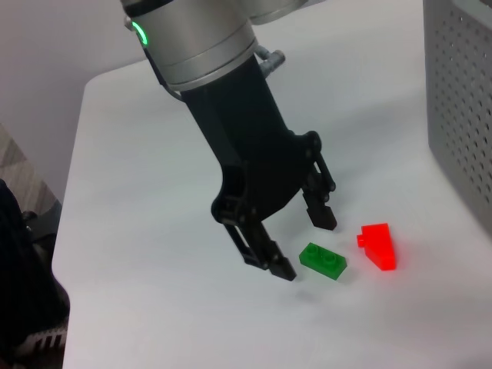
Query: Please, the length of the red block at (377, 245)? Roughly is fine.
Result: 3 centimeters.
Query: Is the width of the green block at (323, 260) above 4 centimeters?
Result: No.
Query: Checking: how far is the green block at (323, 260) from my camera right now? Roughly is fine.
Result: 33 centimeters.
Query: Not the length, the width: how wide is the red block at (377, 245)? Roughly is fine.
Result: 2 centimeters.
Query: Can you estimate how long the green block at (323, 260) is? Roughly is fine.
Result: 3 centimeters.
